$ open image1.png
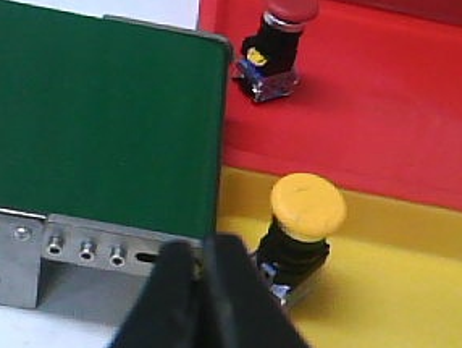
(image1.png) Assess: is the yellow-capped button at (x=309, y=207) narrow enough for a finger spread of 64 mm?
yes

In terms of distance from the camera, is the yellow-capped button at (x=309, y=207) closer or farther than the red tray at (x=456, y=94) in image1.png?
closer

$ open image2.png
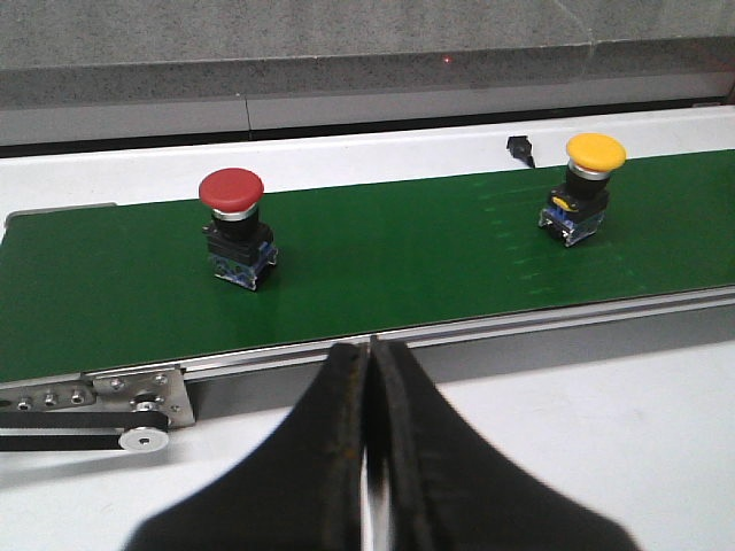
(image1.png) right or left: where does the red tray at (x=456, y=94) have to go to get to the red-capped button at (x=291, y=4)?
left

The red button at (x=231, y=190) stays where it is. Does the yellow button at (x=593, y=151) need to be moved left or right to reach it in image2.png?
left

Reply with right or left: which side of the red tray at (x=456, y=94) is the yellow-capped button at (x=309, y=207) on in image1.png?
left

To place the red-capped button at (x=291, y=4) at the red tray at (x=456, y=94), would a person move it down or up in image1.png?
down

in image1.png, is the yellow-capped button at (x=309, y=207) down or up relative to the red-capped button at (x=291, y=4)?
down

